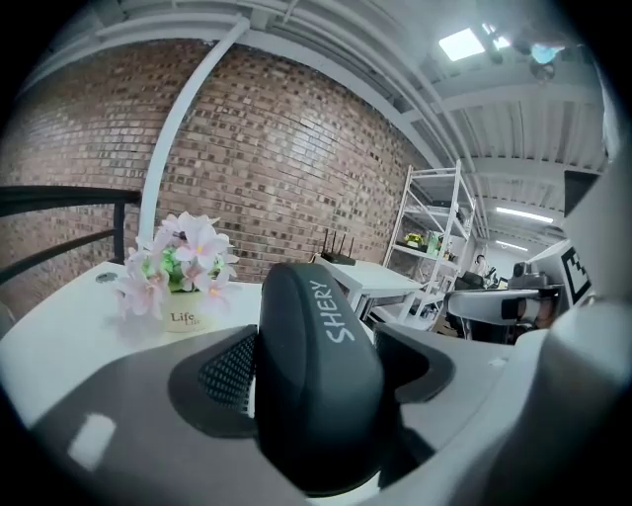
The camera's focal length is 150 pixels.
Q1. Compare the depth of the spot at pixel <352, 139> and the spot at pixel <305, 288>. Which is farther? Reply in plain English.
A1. Looks like the spot at pixel <352, 139>.

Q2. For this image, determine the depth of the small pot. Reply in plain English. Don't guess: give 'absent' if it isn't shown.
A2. It's 18.6 cm away.

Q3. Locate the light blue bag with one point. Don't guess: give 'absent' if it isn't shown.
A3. absent

